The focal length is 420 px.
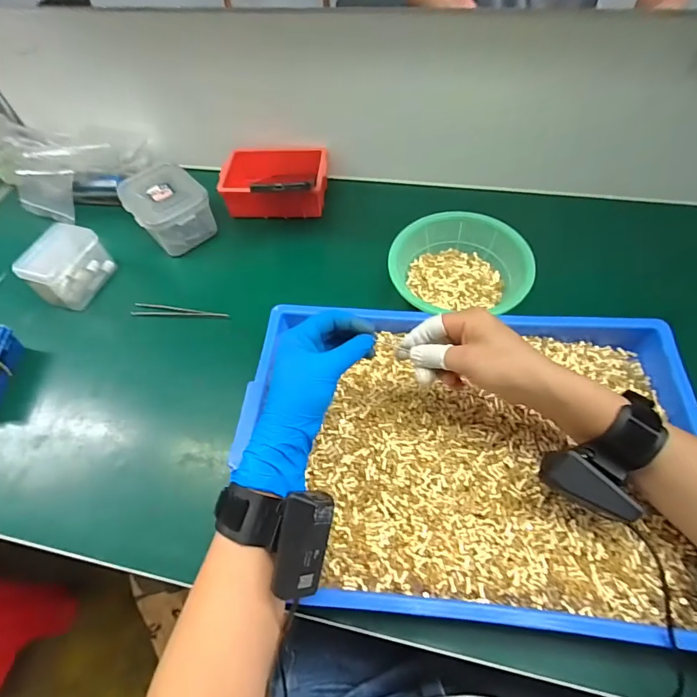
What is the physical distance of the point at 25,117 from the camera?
66.0 centimetres

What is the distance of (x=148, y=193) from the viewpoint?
57.6 cm

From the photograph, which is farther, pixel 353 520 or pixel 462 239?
pixel 462 239

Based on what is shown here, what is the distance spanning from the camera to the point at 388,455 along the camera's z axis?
1.291 ft

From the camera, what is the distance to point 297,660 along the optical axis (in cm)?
46.5

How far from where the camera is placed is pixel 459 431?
15.75 inches

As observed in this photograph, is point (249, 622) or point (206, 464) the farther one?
point (206, 464)

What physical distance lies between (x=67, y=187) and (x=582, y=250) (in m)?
0.90

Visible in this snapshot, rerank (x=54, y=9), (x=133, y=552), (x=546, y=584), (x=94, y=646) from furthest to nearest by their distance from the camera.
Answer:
1. (x=94, y=646)
2. (x=54, y=9)
3. (x=133, y=552)
4. (x=546, y=584)

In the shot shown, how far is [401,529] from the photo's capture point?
1.160 feet

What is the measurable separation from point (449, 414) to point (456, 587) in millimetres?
150

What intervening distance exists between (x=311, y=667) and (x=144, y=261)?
0.56 meters

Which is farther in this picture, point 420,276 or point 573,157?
point 573,157

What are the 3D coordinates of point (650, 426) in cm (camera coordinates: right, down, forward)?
(21.9, 5.7, 30.2)

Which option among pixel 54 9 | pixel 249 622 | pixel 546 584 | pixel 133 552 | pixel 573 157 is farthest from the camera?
pixel 573 157

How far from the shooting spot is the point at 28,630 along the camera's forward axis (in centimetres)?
98.5

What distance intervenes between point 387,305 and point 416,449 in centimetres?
26.8

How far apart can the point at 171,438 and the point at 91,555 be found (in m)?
0.12

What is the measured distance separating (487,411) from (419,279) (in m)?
0.19

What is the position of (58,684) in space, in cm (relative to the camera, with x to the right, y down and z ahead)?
(-70.2, 81.3, 100.6)

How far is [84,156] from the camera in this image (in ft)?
2.06

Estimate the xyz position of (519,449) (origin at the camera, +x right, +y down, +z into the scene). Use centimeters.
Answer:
(16.0, 9.5, 38.9)

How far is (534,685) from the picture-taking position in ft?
1.14
